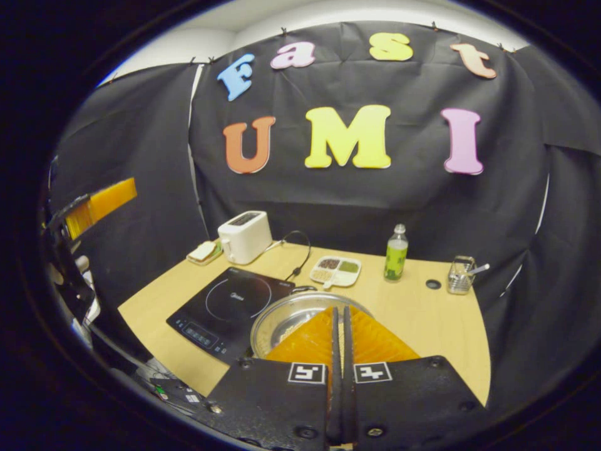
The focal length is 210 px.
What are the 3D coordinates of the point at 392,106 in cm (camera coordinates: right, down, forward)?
(34.1, -55.5, 62.0)

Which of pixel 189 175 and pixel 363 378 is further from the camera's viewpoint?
pixel 189 175

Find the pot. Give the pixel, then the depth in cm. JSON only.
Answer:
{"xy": [286, 319], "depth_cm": 45.3}

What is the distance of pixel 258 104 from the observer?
31.97 inches

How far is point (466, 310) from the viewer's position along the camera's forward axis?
0.38 metres

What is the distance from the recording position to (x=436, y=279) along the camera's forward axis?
548 mm

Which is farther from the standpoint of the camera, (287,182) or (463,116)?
(287,182)

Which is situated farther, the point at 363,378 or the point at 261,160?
the point at 261,160

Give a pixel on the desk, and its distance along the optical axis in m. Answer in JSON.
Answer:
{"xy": [436, 326], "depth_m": 0.372}

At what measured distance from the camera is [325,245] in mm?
944

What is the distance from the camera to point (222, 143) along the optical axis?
0.91 m

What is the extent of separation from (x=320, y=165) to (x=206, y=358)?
2.863 feet

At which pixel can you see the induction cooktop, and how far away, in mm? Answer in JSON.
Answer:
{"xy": [230, 304], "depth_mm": 490}

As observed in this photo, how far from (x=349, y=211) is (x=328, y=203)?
9.7cm

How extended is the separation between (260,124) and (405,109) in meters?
0.65

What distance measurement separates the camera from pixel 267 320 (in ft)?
1.39

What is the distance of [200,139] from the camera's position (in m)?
0.89

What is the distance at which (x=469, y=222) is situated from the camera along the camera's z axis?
62.0 cm

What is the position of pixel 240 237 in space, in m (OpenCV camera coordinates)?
(-0.225, 0.047, 0.729)

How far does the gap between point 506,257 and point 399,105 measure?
929mm
